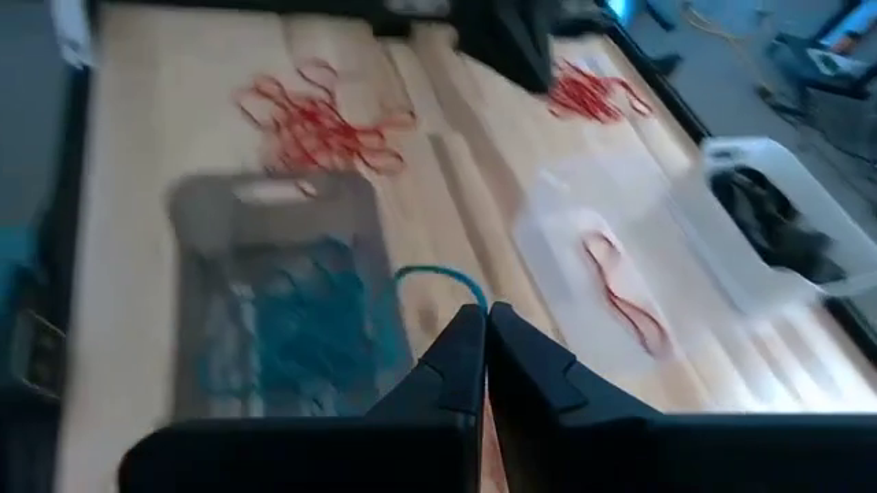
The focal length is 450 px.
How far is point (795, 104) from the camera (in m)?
2.768
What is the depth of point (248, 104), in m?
0.459
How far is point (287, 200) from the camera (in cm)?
34.6
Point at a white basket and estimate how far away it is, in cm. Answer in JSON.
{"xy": [762, 286], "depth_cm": 44.8}
